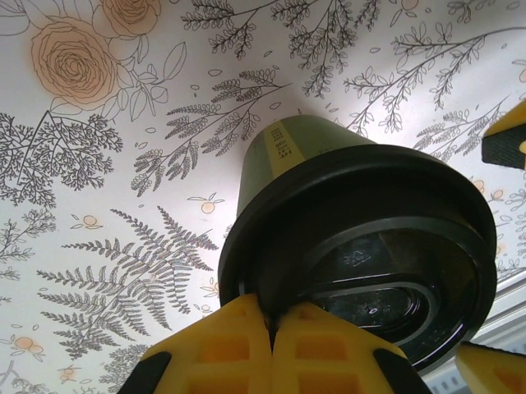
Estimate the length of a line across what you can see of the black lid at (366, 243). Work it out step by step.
Real span: about 7.4 cm
Edge pixels: (249, 204), (495, 286)
Apparent span = sqrt((495 - 249)^2 + (286 - 204)^2) = 259 px
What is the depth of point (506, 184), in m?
0.225
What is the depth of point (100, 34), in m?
0.154
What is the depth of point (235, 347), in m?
0.070
